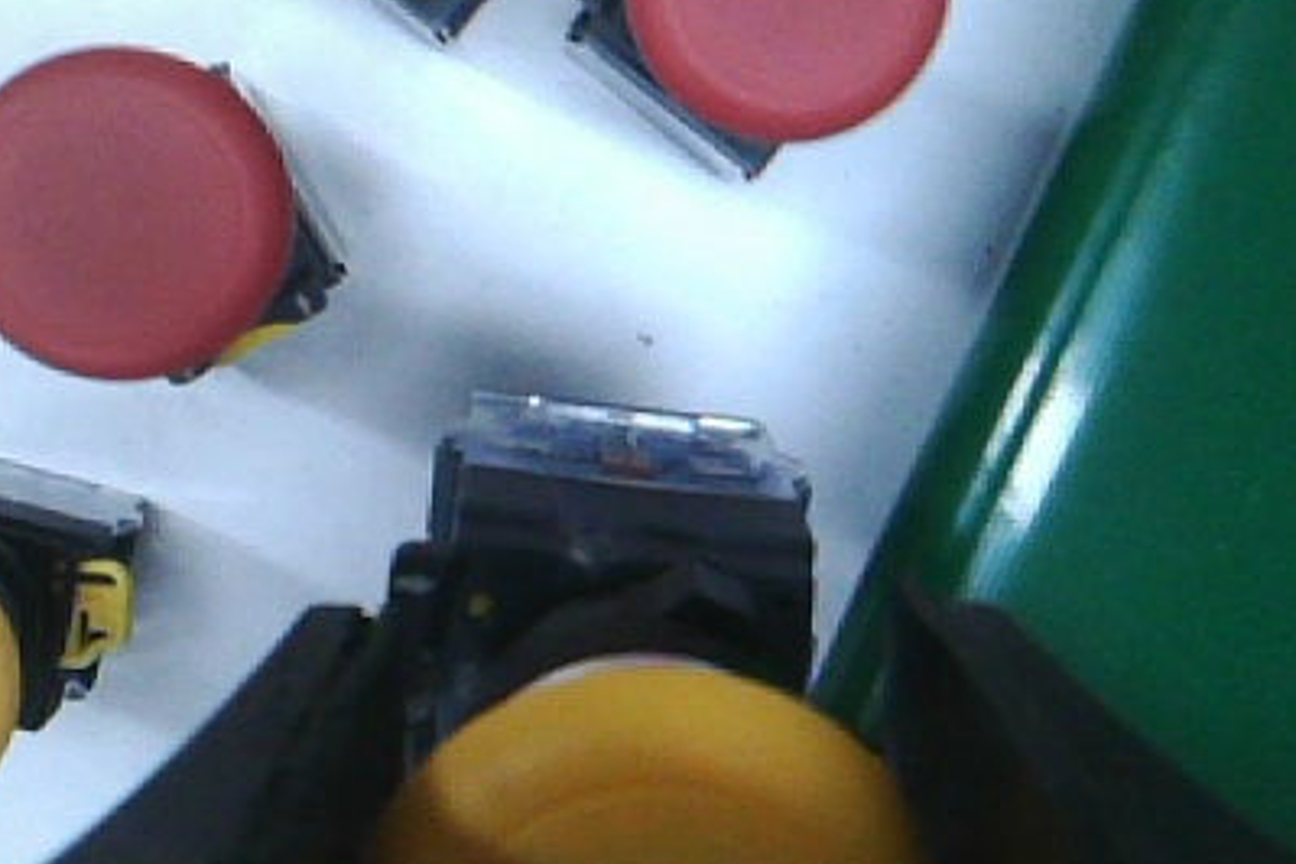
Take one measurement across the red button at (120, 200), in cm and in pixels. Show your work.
Actual size ≈ 3.7 cm
Opposite edges: (120, 50), (120, 375)
Apparent size = 375 - 50 = 325 px
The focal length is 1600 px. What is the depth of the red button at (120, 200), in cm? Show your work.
Depth = focal length * actual size / apparent size = 1600 * 3.7 / 325 = 18.2 cm
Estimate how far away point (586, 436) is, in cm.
17.0
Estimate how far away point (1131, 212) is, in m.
0.20
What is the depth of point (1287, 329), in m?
0.20
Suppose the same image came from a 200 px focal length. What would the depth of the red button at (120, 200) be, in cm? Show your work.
Depth = focal length * actual size / apparent size = 200 * 3.7 / 325 = 2.3 cm
